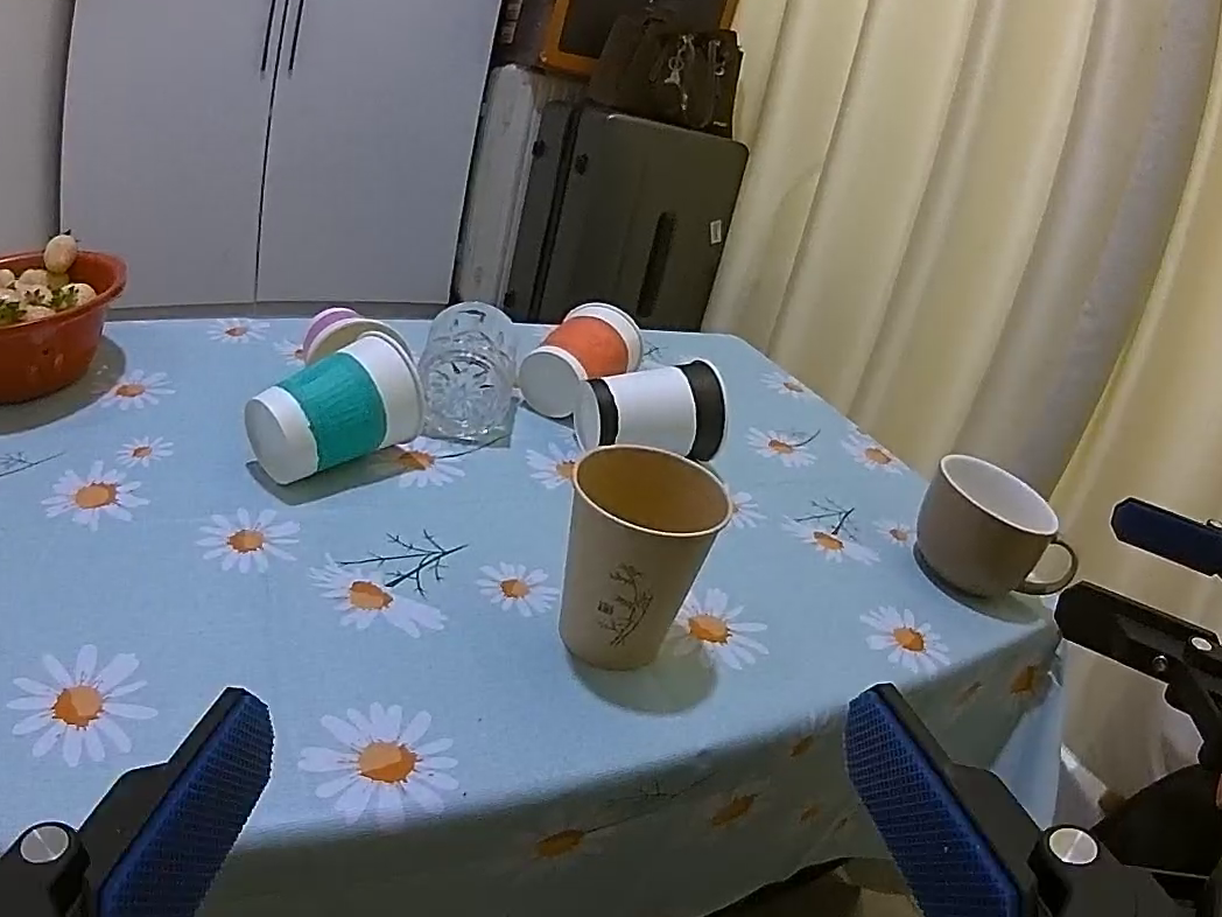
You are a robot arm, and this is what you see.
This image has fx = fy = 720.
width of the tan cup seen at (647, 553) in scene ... 5.7 cm.
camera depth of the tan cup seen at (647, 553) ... 28.8 cm.
